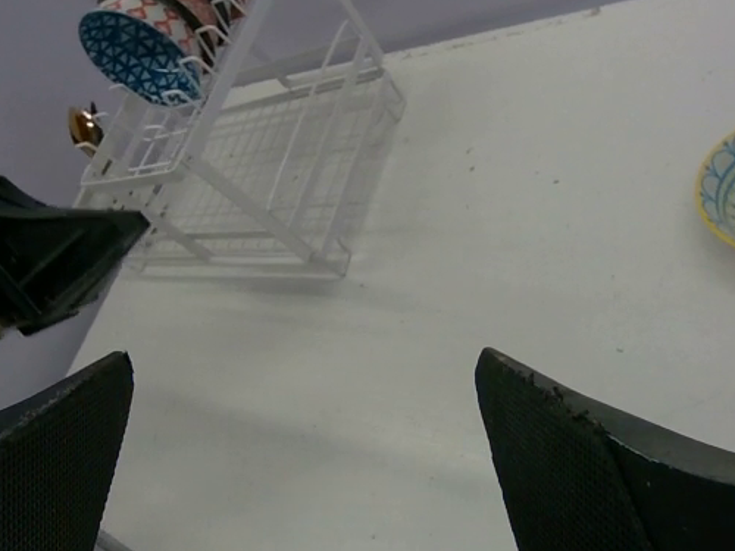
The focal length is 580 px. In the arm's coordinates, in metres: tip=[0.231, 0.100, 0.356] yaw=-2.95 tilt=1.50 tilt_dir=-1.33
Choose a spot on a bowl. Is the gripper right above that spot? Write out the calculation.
Bowl: pixel (137, 40)
Spot straight below the gripper: (610, 549)
Gap right in the picture ≈ -0.216 m
Gap up in the picture ≈ 0.388 m
Picture right, in the arm's axes = (cos(yaw), sin(yaw)) = (cos(-2.95), sin(-2.95)) = (-0.982, -0.190)
Picture up, in the arm's axes = (-sin(yaw), cos(yaw)) = (0.190, -0.982)
Move = gap right × picture right + gap up × picture up = -0.216 × (-0.982, -0.190) + 0.388 × (0.190, -0.982) = (0.286, -0.340) m
Target = tip + move = (0.231, 0.100) + (0.286, -0.340) = (0.517, -0.240) m
Distance to move = √(0.286² + (-0.340)²) = 0.444 m
Lined up (within 0.02 m)? 0.444 ≥ 0.02, so no
